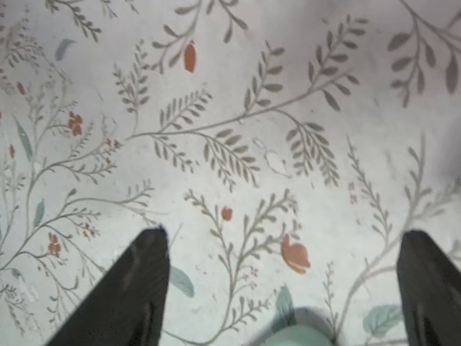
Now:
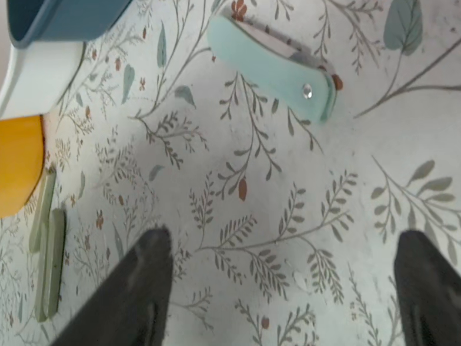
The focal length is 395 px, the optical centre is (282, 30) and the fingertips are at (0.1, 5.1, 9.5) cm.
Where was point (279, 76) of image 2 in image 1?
out of view
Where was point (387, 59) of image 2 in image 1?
out of view
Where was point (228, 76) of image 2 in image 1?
out of view
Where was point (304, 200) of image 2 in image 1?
[283, 63]
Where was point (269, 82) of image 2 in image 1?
out of view
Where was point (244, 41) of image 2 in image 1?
out of view
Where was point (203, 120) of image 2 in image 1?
out of view
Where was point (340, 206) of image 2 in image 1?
[338, 65]
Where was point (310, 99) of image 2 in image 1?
out of view
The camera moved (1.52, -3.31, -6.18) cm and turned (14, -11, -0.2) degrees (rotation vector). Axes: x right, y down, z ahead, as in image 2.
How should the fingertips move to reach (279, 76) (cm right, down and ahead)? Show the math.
Same point in image 1: out of view, so can't triangulate
Depth by eye ≈ 19.8 cm
Right of the camera = (x - centre x) * depth / focal length = (279 - 282) * 19.8 / 395 = -0.2 cm
Down from the camera = (y - centre y) * depth / focal length = (76 - 30) * 19.8 / 395 = 2.3 cm
Offset = (right, down, depth) - fingertips = (-0.2, 2.3, 19.8) - (0.1, 5.1, 9.5) = (-0.3, -2.8, 10.3) cm
If I closed now, would that point be between the fingertips? no
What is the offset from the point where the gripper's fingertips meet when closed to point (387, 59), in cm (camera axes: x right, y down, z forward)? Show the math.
Same point in image 1: out of view, so can't triangulate
Depth by eye ≈ 16.6 cm
Right of the camera = (x - centre x) * depth / focal length = (387 - 282) * 16.6 / 395 = 4.4 cm
Down from the camera = (y - centre y) * depth / focal length = (59 - 30) * 16.6 / 395 = 1.2 cm
Offset = (right, down, depth) - fingertips = (4.4, 1.2, 16.6) - (0.1, 5.1, 9.5) = (4.3, -3.9, 7.1) cm
If I closed now, would that point be between the fingertips? no
